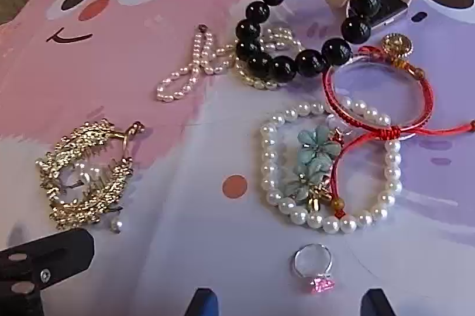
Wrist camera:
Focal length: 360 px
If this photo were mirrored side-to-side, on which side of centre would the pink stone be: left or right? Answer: left
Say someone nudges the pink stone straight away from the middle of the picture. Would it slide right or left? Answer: right
